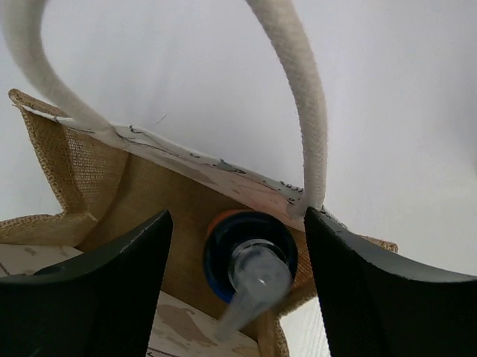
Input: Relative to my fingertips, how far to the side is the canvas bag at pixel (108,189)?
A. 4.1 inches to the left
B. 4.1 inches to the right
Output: A. 4.1 inches to the left
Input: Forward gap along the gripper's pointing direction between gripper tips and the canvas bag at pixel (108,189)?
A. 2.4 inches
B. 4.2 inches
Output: A. 2.4 inches
